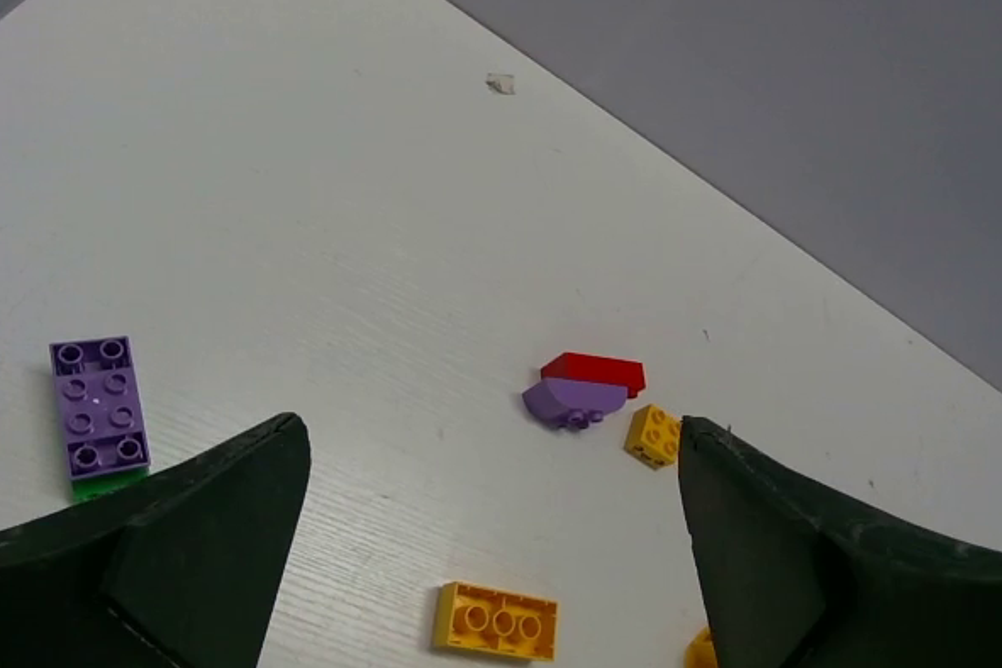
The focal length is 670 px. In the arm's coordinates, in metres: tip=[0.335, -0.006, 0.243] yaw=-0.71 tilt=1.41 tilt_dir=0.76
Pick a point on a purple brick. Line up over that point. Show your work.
Purple brick: pixel (99, 409)
Going straight down, the gripper lands at: (270, 582)
Offset right in the picture ≈ -0.092 m
Offset up in the picture ≈ 0.062 m
Picture right, in the arm's axes = (cos(yaw), sin(yaw)) = (cos(-0.71), sin(-0.71)) = (0.758, -0.652)
Picture up, in the arm's axes = (-sin(yaw), cos(yaw)) = (0.652, 0.758)
Move = offset right × picture right + offset up × picture up = -0.092 × (0.758, -0.652) + 0.062 × (0.652, 0.758) = (-0.029, 0.107) m
Target = tip + move = (0.335, -0.006) + (-0.029, 0.107) = (0.306, 0.101) m
Distance to move = √((-0.029)² + 0.107²) = 0.111 m
Lined up before the move (within 0.02 m)? 0.111 ≥ 0.02, so no
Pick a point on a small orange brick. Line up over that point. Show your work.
Small orange brick: pixel (653, 434)
Going straight down, the gripper lands at: (270, 582)
Offset right in the picture ≈ 0.231 m
Offset up in the picture ≈ 0.114 m
Picture right, in the arm's axes = (cos(yaw), sin(yaw)) = (cos(-0.71), sin(-0.71)) = (0.758, -0.652)
Picture up, in the arm's axes = (-sin(yaw), cos(yaw)) = (0.652, 0.758)
Move = offset right × picture right + offset up × picture up = 0.231 × (0.758, -0.652) + 0.114 × (0.652, 0.758) = (0.249, -0.064) m
Target = tip + move = (0.335, -0.006) + (0.249, -0.064) = (0.584, -0.070) m
Distance to move = √(0.249² + (-0.064)²) = 0.257 m
Lined up before the move (within 0.02 m)? 0.257 ≥ 0.02, so no
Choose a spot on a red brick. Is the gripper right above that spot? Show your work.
Red brick: pixel (592, 370)
Going straight down, the gripper lands at: (270, 582)
Offset right in the picture ≈ 0.172 m
Offset up in the picture ≈ 0.142 m
Picture right, in the arm's axes = (cos(yaw), sin(yaw)) = (cos(-0.71), sin(-0.71)) = (0.758, -0.652)
Picture up, in the arm's axes = (-sin(yaw), cos(yaw)) = (0.652, 0.758)
Move = offset right × picture right + offset up × picture up = 0.172 × (0.758, -0.652) + 0.142 × (0.652, 0.758) = (0.223, -0.005) m
Target = tip + move = (0.335, -0.006) + (0.223, -0.005) = (0.558, -0.011) m
Distance to move = √(0.223² + (-0.005)²) = 0.223 m
Lined up (within 0.02 m)? 0.223 ≥ 0.02, so no
